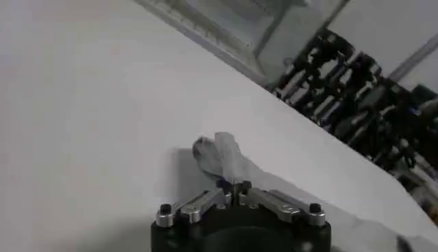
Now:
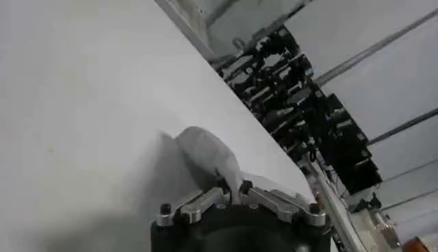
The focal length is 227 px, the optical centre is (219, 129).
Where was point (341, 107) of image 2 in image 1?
[434, 97]
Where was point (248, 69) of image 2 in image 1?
[304, 84]
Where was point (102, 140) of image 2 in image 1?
[176, 146]
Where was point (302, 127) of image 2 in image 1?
[386, 129]
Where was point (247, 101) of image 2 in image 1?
[310, 114]
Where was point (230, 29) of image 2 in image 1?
[276, 52]
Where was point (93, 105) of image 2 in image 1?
[167, 124]
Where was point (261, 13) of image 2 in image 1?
[302, 28]
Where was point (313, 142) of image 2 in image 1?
[406, 145]
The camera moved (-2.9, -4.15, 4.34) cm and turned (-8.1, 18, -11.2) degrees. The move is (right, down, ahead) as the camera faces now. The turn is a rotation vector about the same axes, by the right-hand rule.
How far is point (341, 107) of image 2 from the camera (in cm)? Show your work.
Match in image 1: (434, 97)
Lens distortion: small
With the camera's turn undone = (434, 97) rotated by (8.1, -18, 11.2) degrees = (334, 102)
Disparity in x = 334 - 341 = -7 px, too small to triangulate
Estimated depth ≈ 194.0 cm
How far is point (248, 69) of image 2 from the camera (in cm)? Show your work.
Match in image 1: (304, 84)
Lens distortion: small
With the camera's turn undone = (304, 84) rotated by (8.1, -18, 11.2) degrees = (241, 64)
Disparity in x = 241 - 248 = -7 px, too small to triangulate
Estimated depth ≈ 117.7 cm
